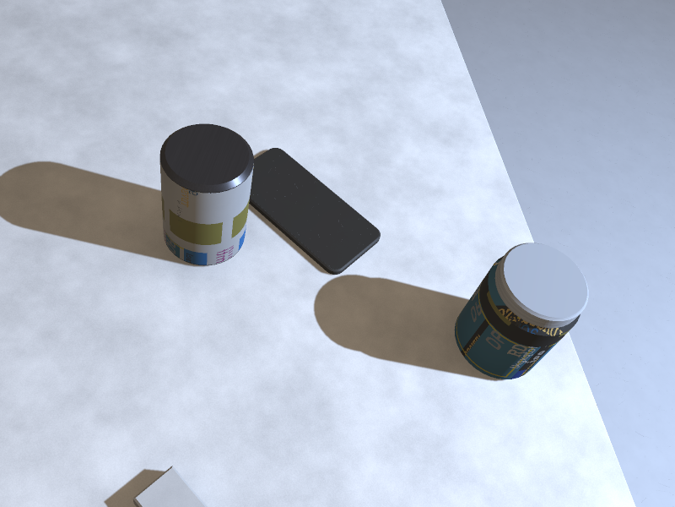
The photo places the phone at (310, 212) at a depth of 638 millimetres.
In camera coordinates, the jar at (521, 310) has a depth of 500 millimetres.
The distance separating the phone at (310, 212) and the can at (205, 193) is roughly 153 millimetres.
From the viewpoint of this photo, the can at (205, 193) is 504 millimetres away.
